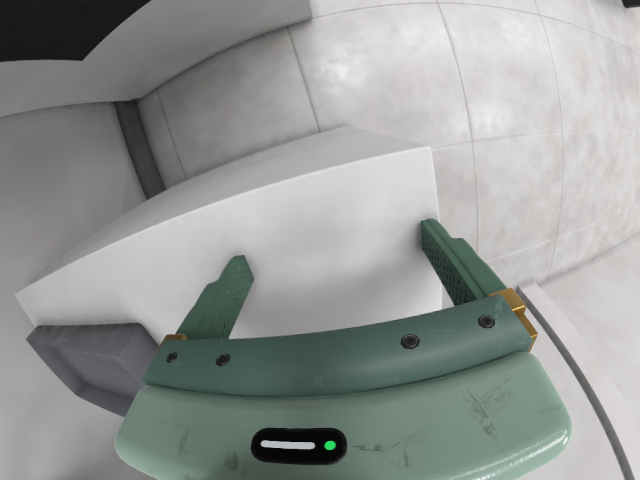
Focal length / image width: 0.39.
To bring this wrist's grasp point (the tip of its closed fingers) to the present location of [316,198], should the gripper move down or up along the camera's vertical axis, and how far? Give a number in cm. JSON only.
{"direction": "up", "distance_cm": 3.0}

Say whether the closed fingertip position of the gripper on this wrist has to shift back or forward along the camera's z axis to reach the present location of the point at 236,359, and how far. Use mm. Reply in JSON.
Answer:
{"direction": "back", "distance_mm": 91}

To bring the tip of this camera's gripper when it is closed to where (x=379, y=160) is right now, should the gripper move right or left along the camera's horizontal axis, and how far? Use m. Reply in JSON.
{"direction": "right", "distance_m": 0.024}

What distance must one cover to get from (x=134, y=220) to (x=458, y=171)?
1.057m

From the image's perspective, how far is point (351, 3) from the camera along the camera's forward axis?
62.9cm

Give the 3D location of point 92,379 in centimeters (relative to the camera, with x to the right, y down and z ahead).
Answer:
(-48.3, 29.6, 31.7)

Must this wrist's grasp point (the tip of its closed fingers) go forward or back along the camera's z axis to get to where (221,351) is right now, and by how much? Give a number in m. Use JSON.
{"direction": "back", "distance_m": 0.087}

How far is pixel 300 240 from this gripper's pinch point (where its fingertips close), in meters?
0.021

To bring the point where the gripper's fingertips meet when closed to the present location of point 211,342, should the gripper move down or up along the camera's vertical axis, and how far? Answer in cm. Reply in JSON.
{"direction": "down", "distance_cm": 2.5}

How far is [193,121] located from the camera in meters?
0.853

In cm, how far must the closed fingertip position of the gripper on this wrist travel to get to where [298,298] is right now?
4.4

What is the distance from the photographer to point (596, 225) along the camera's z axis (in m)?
0.927

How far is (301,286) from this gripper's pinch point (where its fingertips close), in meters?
0.033

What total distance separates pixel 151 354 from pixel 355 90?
934 mm

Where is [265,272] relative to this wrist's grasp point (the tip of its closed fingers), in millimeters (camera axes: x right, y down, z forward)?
(-43, 14, 9)

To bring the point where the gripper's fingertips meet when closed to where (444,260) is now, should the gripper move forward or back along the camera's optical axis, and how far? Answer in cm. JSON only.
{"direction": "back", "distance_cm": 4.6}

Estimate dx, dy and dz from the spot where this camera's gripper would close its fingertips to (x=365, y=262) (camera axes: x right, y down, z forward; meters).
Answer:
(0.021, 0.007, 0.003)

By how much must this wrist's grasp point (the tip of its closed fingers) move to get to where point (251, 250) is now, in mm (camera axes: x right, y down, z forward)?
(-51, -1, 2)

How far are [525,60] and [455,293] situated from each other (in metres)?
1.282

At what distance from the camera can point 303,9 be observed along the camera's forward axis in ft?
1.899
